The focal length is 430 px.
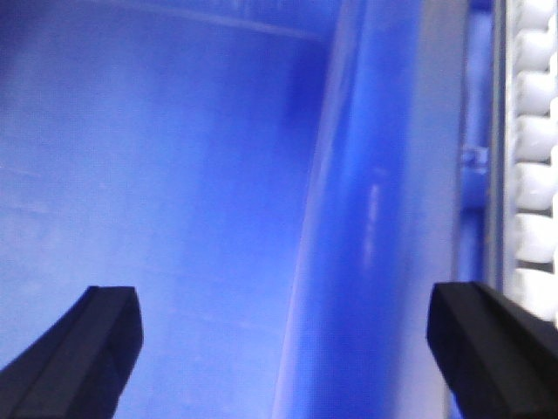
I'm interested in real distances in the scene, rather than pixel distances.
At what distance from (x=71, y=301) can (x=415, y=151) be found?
202 millimetres

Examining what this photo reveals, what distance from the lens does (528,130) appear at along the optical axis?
0.283 m

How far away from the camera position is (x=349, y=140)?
20.4 cm

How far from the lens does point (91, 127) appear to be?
27.9 centimetres

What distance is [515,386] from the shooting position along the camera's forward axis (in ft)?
0.254

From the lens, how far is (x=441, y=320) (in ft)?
0.346

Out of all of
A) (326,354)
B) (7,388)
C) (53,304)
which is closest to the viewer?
(7,388)

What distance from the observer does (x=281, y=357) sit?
9.50 inches

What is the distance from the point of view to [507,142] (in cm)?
28.2

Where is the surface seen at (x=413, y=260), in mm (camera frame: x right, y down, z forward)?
(55, 27, 178)

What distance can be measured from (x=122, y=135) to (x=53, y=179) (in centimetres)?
4.9

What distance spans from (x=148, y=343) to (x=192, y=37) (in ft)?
0.658

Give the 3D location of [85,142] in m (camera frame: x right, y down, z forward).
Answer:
(-0.123, -0.033, 0.276)

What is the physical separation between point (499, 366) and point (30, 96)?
0.993 ft

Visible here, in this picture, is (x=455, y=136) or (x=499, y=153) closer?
(x=455, y=136)

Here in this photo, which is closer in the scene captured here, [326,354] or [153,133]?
[326,354]

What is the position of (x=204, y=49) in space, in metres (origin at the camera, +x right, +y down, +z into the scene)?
(-0.051, -0.100, 0.296)

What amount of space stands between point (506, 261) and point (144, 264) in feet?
0.699

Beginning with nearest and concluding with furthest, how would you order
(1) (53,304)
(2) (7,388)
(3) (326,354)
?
(2) (7,388) → (3) (326,354) → (1) (53,304)

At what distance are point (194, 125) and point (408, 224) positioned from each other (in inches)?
6.26

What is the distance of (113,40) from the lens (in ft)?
0.973

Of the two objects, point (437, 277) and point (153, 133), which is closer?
point (437, 277)

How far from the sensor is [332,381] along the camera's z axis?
6.43 inches
